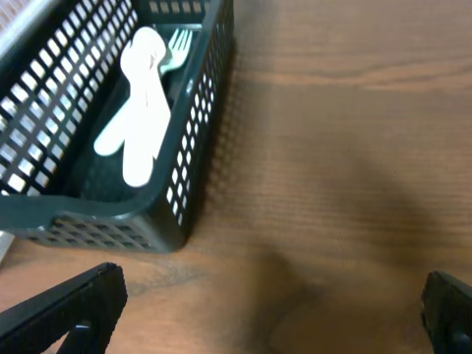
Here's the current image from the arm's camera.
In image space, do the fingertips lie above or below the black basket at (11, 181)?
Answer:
below
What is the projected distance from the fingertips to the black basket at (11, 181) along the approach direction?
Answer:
10.5cm
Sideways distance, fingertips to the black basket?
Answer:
16.3cm left
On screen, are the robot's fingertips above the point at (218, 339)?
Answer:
yes
